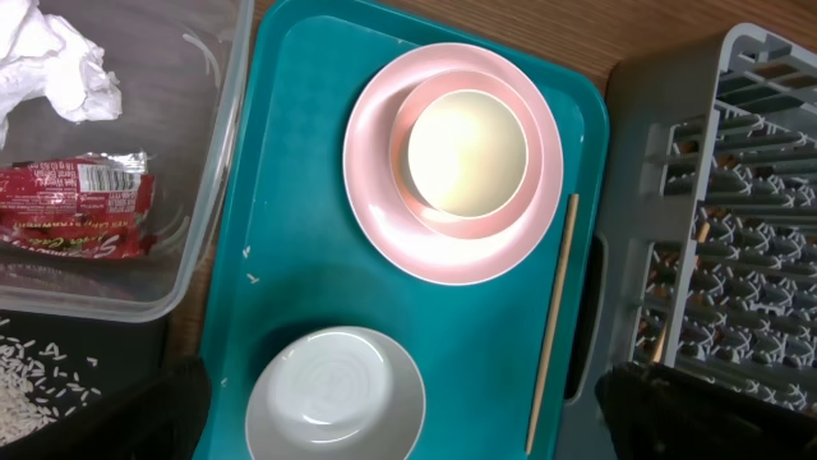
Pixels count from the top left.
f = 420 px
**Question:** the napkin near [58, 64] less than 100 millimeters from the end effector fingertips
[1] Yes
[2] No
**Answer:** 2

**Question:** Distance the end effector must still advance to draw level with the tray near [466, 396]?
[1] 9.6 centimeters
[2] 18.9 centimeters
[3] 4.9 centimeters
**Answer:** 2

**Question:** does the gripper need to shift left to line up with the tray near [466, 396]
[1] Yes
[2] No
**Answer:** 2

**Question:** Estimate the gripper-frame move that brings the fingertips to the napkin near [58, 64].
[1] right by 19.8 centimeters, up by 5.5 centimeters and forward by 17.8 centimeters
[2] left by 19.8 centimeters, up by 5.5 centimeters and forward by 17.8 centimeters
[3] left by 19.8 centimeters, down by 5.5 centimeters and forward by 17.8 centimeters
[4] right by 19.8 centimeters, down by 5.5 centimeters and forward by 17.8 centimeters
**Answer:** 2

